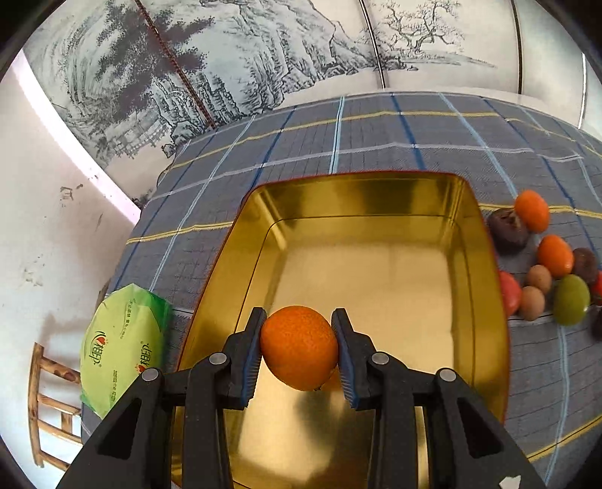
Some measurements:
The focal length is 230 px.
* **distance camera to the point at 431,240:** 0.167 metres
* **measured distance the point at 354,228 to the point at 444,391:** 0.157 metres
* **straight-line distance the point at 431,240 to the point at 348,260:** 0.072 metres
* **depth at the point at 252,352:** 0.085 metres
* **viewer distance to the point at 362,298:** 0.161 metres
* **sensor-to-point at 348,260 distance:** 0.182 metres
